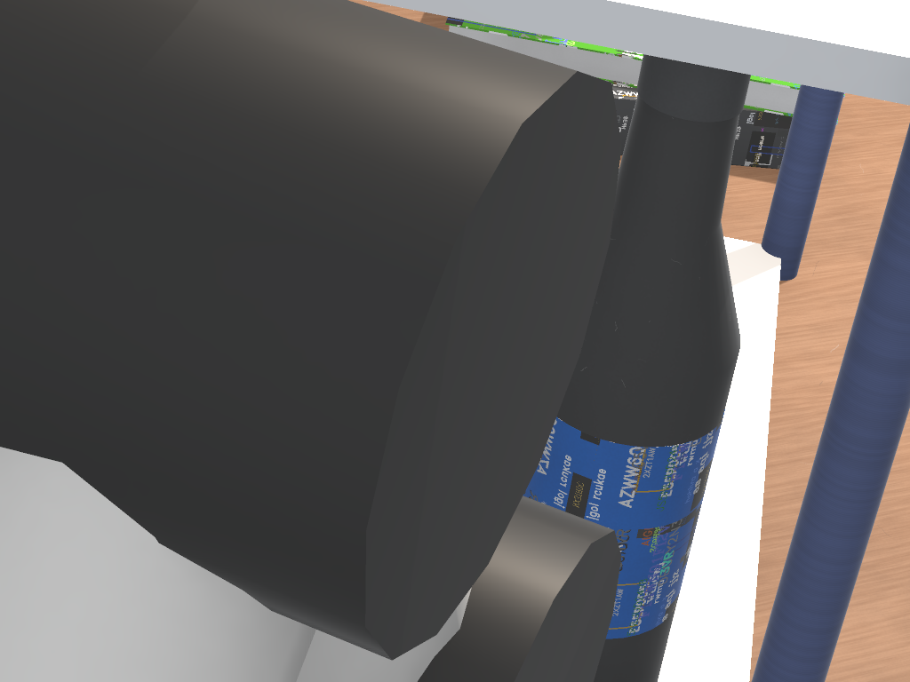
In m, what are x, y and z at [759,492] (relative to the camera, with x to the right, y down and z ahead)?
(0.117, 0.058, 0.764)

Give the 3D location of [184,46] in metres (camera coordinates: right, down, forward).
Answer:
(-0.037, -0.040, 0.270)

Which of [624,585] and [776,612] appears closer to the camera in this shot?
[776,612]

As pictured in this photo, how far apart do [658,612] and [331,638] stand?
0.30 m

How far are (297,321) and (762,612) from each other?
0.50 meters

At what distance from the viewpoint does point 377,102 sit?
26.2 centimetres

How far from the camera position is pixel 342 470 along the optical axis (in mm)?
253

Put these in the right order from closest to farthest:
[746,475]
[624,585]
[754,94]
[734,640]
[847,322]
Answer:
1. [624,585]
2. [734,640]
3. [746,475]
4. [847,322]
5. [754,94]

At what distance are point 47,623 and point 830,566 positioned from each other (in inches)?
11.68

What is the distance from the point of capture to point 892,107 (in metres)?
1.10

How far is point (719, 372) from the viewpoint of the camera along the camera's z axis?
576 mm

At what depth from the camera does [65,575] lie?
27.8 centimetres

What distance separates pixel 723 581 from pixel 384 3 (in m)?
0.31

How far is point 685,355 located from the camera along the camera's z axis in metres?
0.57

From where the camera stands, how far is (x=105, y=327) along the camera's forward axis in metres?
0.26

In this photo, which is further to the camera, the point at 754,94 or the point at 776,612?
the point at 754,94

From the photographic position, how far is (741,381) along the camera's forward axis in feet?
2.71
